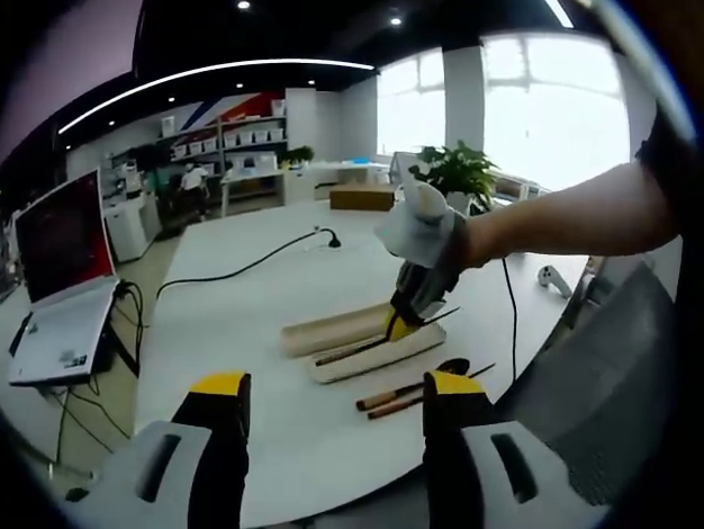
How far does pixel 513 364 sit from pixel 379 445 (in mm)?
256

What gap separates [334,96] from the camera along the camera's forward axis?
4.258m

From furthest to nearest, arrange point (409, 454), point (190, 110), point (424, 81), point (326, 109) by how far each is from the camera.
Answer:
point (326, 109) > point (190, 110) > point (424, 81) > point (409, 454)

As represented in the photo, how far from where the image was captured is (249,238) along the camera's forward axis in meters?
0.791

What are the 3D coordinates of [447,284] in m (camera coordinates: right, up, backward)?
(0.104, -0.021, -0.246)

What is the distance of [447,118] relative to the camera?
7.926 ft

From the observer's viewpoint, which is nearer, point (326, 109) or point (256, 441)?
point (256, 441)

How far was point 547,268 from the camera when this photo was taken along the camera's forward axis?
49.4 centimetres

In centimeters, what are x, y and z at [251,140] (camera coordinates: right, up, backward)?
(-197.5, 244.7, -391.7)

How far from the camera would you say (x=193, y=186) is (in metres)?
3.381

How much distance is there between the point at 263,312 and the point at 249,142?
4.651 meters

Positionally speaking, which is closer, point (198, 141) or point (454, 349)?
point (454, 349)

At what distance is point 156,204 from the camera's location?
117.41 inches

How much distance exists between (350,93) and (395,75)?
4.696 ft

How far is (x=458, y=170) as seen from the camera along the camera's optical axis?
0.846 m

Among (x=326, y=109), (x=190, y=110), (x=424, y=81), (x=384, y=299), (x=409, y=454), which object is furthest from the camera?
(x=326, y=109)

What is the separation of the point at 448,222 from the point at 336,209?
0.879 m

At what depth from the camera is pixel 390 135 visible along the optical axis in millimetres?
3558

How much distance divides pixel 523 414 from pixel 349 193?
0.992m

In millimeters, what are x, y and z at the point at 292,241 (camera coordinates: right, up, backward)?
(-187, 73, -738)

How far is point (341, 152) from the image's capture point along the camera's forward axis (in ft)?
16.184

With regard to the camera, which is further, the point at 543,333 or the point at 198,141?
the point at 198,141

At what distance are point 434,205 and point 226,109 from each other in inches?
200.96
